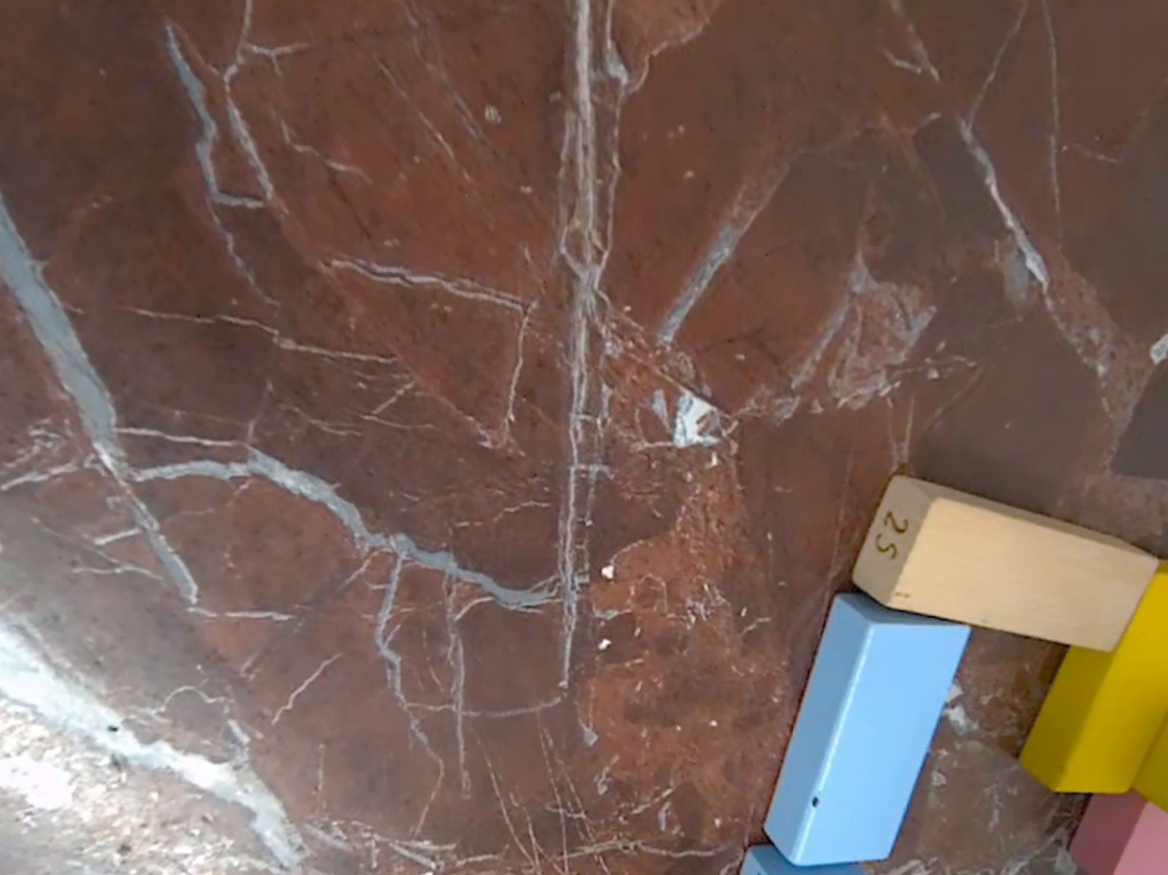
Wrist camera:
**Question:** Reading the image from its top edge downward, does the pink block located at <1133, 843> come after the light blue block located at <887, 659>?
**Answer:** yes

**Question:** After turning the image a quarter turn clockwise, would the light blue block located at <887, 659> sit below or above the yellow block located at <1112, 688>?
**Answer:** above

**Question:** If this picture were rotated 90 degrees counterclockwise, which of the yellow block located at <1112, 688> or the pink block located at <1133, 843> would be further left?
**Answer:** the yellow block

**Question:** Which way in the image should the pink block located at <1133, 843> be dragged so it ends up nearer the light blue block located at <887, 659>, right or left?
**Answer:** left

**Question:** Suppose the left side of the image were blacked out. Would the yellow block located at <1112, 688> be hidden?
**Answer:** no

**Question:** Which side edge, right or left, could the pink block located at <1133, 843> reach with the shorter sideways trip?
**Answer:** right

